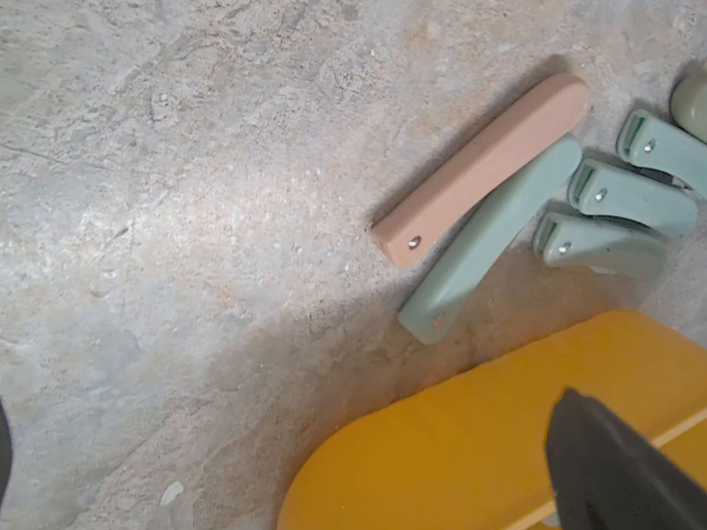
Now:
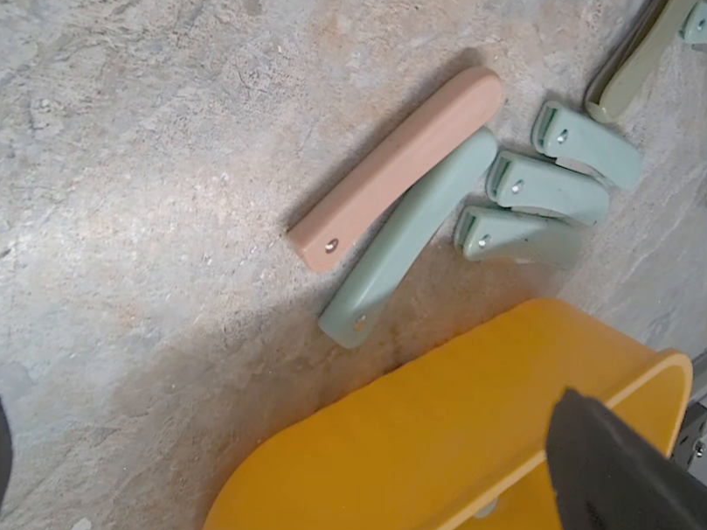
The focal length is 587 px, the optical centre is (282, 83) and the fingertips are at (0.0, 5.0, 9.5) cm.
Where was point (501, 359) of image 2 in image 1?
[575, 368]
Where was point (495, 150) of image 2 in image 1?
[580, 158]
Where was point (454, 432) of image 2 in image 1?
[530, 433]
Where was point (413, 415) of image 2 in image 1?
[485, 416]
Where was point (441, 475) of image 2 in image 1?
[517, 473]
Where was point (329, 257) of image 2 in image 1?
[411, 253]
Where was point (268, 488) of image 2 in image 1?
[342, 473]
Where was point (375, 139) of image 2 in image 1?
[459, 142]
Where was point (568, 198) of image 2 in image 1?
[653, 210]
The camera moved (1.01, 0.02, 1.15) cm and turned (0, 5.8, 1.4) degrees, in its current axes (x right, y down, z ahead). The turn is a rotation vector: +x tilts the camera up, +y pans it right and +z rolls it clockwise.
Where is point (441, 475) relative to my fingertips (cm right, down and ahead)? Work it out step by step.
Match in image 1: (517, 473)
Lens distortion: small
Without the rotation = (517, 473) rotated by (0, -5.8, -1.4) degrees = (460, 454)
Disparity in y = 454 - 475 = -21 px
Pixels from centre = 454 - 83 = 371 px
Depth = (focal length × move down - pixels from centre × move ahead) / disparity = (587 × 0.02 - 371 × 1.15) / (-21) = (11.74 - 426.65) / (-21) = -414.91 / (-21) = 19.8 cm
Right of the camera ≈ 5.4 cm
Down from the camera ≈ 12.4 cm
From the fingertips = (right, down, depth) - fingertips = (5.4, 12.4, 19.8) - (0.0, 5.0, 9.5) = (5.4, 7.4, 10.3) cm
Would the fingertips close on that exact spot? no
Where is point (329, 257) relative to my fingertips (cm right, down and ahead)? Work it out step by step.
Match in image 1: (411, 253)
Lens distortion: small
Without the rotation = (411, 253) rotated by (0, -5.8, -1.4) degrees = (354, 248)
Disparity in x = 354 - 329 = 25 px
Pixels from centre = 354 - 282 = 72 px
Depth = (focal length × move right - pixels from centre × move ahead) / disparity = (587 × 1.01 - 72 × 1.15) / 25 = (592.87 - 82.8) / 25 = 510.07 / 25 = 20.4 cm
Right of the camera ≈ 1.6 cm
Down from the camera ≈ 5.7 cm
From the fingertips = (right, down, depth) - fingertips = (1.6, 5.7, 20.4) - (0.0, 5.0, 9.5) = (1.6, 0.7, 10.9) cm
Would the fingertips close on that exact spot? no
